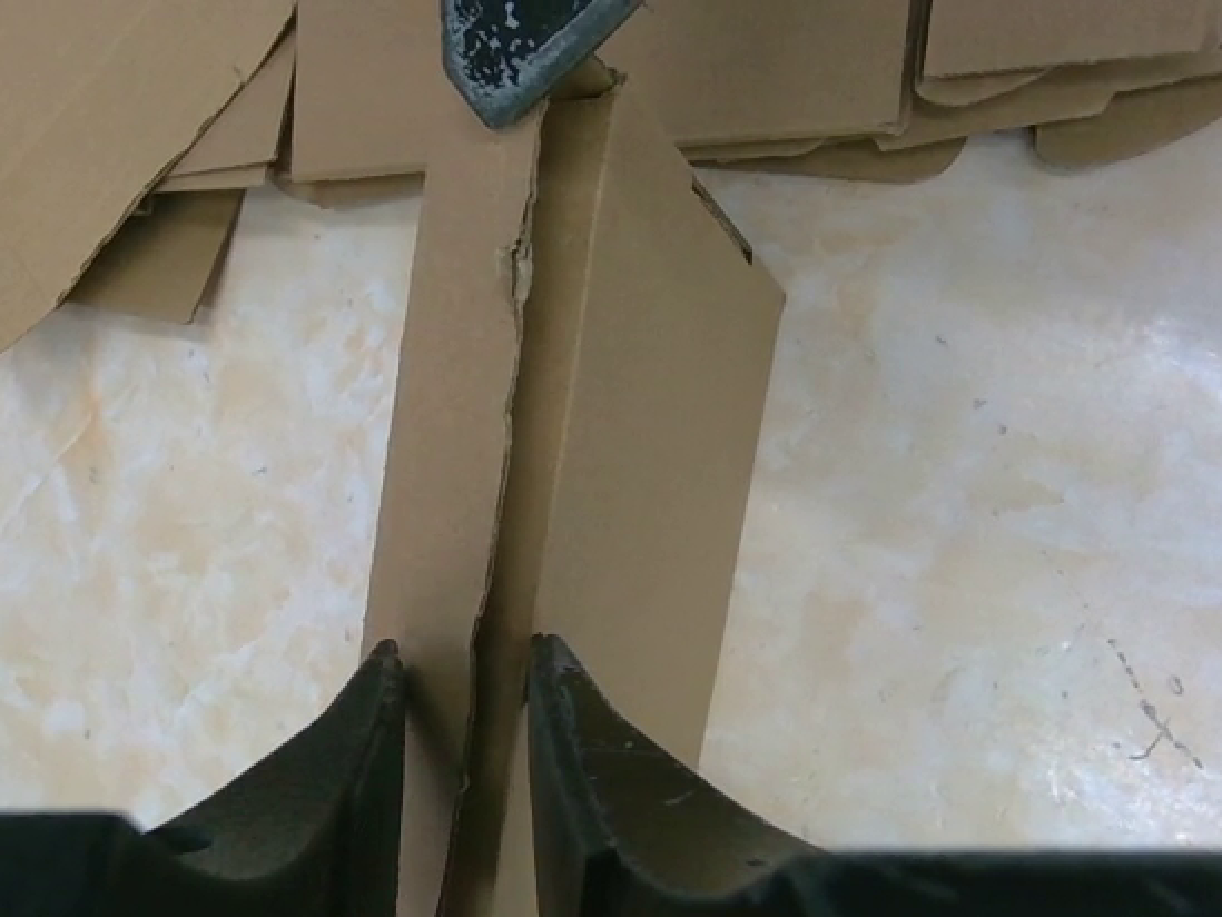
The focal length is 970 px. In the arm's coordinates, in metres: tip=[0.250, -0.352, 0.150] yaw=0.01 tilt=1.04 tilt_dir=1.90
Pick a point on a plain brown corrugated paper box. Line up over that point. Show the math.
Plain brown corrugated paper box: pixel (633, 350)
Where the gripper would land: (474, 659)
Gap right in the image: about 0.020 m
Gap up in the image: about 0.052 m
Image right, in the arm's axes = (cos(yaw), sin(yaw)) = (cos(0.01), sin(0.01)) = (1.000, 0.010)
Image up, in the arm's axes = (-sin(yaw), cos(yaw)) = (-0.010, 1.000)
Move = gap right * image right + gap up * image up = 0.020 * (1.000, 0.010) + 0.052 * (-0.010, 1.000) = (0.019, 0.052) m
Target = tip + move = (0.250, -0.352) + (0.019, 0.052) = (0.269, -0.300) m
Distance to move = sqrt(0.019^2 + 0.052^2) = 0.055 m
Lined up to begin with (within 0.02 m)? 0.055 >= 0.02, so no
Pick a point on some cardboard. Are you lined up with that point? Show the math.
Cardboard: pixel (1149, 116)
Where the gripper would land: (474, 659)
Gap right in the image: about 0.108 m
Gap up in the image: about 0.120 m
Image right, in the arm's axes = (cos(yaw), sin(yaw)) = (cos(0.01), sin(0.01)) = (1.000, 0.010)
Image up, in the arm's axes = (-sin(yaw), cos(yaw)) = (-0.010, 1.000)
Move = gap right * image right + gap up * image up = 0.108 * (1.000, 0.010) + 0.120 * (-0.010, 1.000) = (0.107, 0.121) m
Target = tip + move = (0.250, -0.352) + (0.107, 0.121) = (0.357, -0.231) m
Distance to move = sqrt(0.107^2 + 0.121^2) = 0.162 m
Lined up (within 0.02 m)? 0.162 >= 0.02, so no
